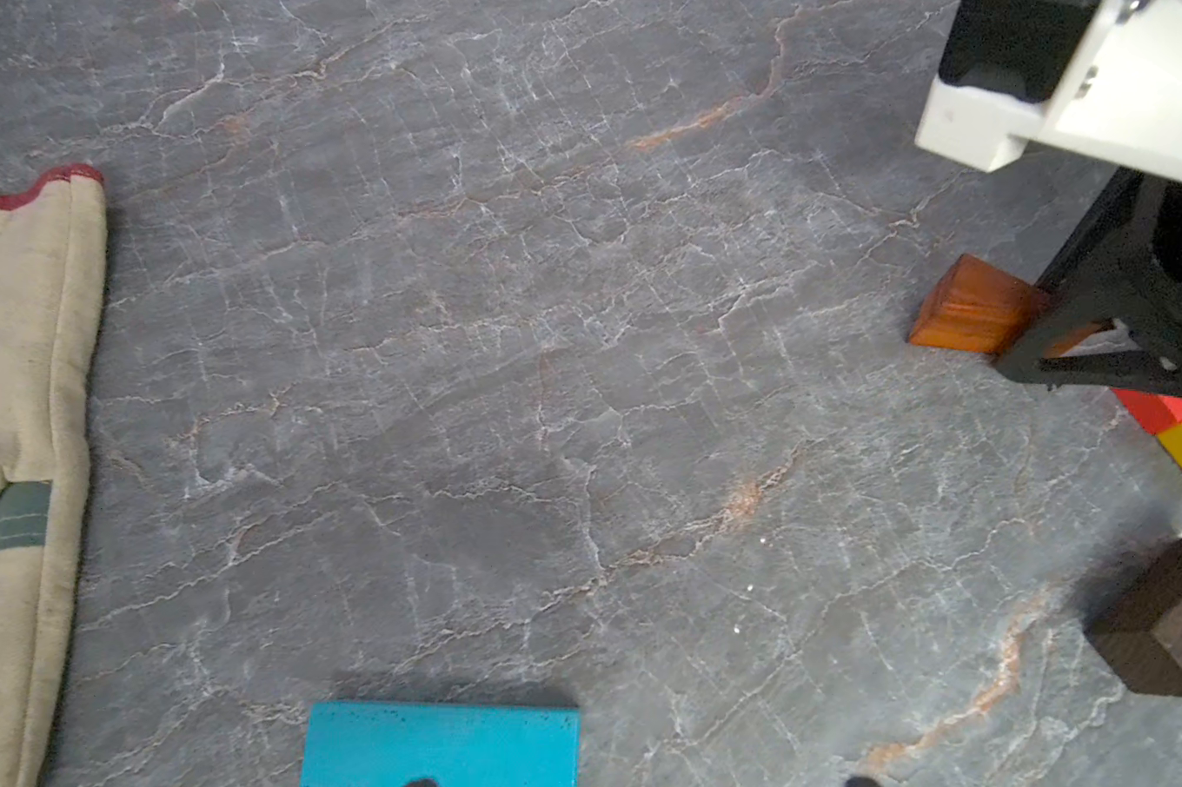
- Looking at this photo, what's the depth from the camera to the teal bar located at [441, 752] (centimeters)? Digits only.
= 19.5
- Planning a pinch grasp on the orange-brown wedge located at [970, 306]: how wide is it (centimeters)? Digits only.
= 3.8
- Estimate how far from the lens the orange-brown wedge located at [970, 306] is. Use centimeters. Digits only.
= 23.2
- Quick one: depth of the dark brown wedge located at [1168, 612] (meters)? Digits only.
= 0.200
